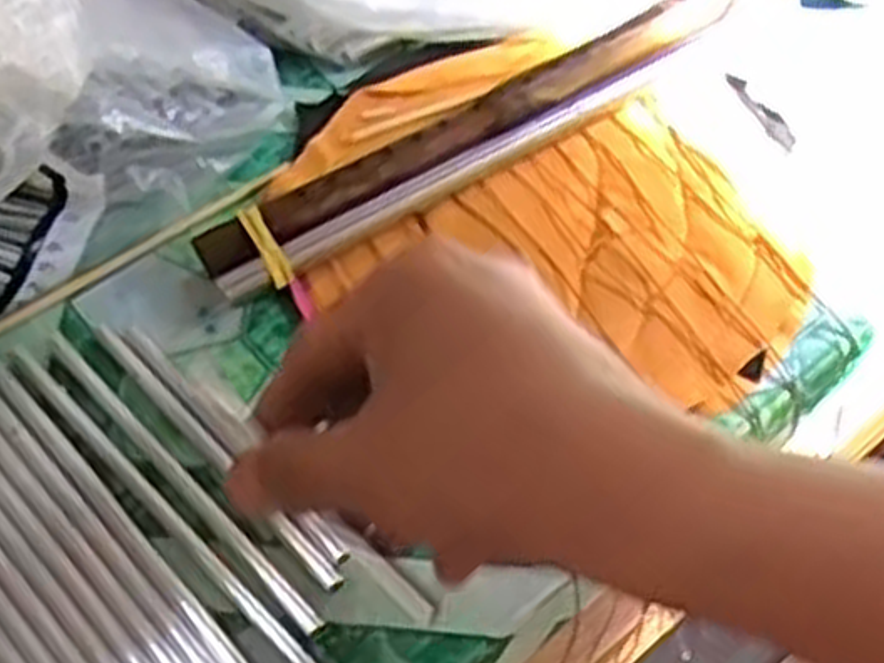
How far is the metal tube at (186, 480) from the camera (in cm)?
40.2
